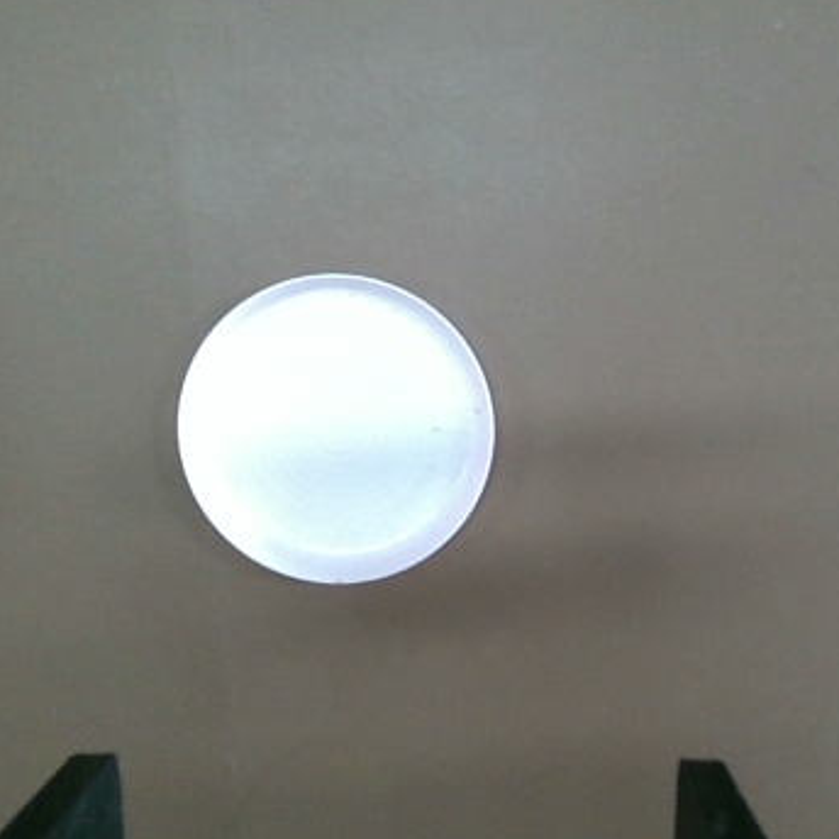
**Give the pixel coordinates of the pale pink plate.**
(335, 428)

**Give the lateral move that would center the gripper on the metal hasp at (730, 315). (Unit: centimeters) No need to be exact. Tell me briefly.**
No metal hasp in view, so I can't say.

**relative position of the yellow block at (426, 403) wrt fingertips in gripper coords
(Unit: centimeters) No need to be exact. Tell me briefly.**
I can't spot any yellow block.

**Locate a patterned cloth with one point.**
I can't see the patterned cloth here.

